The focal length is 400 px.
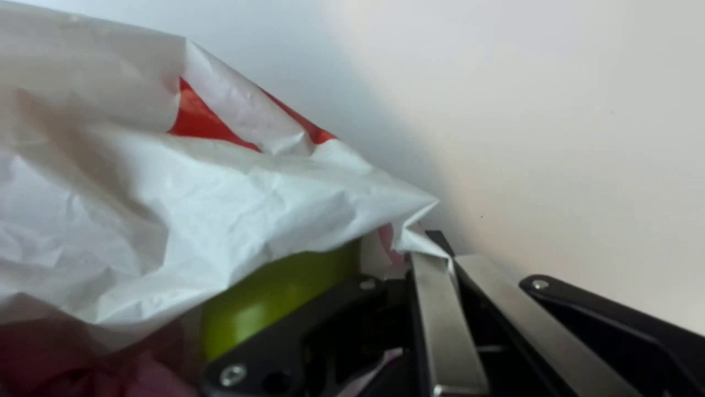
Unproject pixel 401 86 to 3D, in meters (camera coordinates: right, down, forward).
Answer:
(0.022, -0.054, 0.191)

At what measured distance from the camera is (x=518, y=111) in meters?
0.193

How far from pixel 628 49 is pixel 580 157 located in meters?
0.058

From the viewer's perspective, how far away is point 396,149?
7.52 inches

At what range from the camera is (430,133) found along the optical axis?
0.191 m

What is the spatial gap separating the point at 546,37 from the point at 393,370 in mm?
178

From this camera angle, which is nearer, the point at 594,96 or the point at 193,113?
the point at 193,113

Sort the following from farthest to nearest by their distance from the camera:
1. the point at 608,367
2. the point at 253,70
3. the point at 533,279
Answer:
1. the point at 253,70
2. the point at 533,279
3. the point at 608,367

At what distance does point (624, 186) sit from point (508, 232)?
61mm

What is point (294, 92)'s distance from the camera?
0.189 metres

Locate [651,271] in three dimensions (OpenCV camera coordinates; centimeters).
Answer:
(14.3, 3.4, 19.5)

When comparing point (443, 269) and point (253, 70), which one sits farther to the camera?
point (253, 70)

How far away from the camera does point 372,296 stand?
11.1cm

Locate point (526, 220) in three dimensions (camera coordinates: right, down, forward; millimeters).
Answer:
(82, 10, 193)

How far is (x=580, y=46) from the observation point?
0.195 m

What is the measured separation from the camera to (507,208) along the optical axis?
0.633ft

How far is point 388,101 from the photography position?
0.625ft

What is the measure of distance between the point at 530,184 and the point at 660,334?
0.339 ft

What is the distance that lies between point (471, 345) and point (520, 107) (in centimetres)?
14.3

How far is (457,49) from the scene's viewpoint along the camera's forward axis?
0.630 feet

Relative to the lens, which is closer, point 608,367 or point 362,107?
point 608,367

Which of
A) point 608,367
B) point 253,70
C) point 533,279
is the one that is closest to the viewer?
point 608,367

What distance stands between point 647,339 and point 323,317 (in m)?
0.079
